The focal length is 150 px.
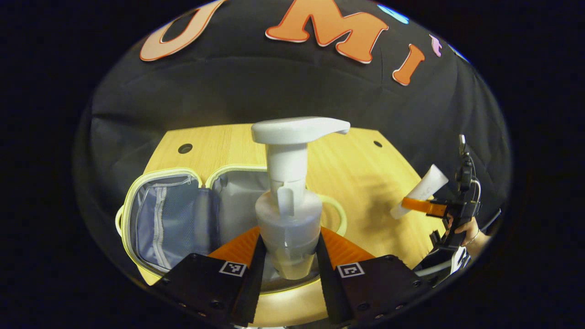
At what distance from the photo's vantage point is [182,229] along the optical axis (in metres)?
0.220

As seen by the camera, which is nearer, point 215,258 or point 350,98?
point 215,258

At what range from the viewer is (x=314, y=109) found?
0.557m

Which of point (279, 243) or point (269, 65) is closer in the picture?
point (279, 243)

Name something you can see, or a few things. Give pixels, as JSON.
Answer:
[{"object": "light wooden table", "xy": [365, 178]}, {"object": "tube", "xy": [423, 189]}]

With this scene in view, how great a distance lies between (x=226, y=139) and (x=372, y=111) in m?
0.697

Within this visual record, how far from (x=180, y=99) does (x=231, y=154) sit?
0.308 metres

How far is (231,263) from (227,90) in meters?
0.514

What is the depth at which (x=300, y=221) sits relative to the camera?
0.277 feet

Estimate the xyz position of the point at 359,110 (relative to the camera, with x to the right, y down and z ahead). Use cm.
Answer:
(33.0, -31.2, 60.3)

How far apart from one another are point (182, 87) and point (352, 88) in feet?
2.098

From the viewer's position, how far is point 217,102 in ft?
1.384

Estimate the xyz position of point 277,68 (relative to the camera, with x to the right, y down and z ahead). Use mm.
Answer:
(-45, -359, 365)

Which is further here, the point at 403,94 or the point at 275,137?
the point at 403,94

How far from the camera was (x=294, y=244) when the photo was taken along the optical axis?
91 mm

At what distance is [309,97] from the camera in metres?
0.500

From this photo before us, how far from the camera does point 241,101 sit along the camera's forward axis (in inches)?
17.83

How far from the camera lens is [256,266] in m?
0.074
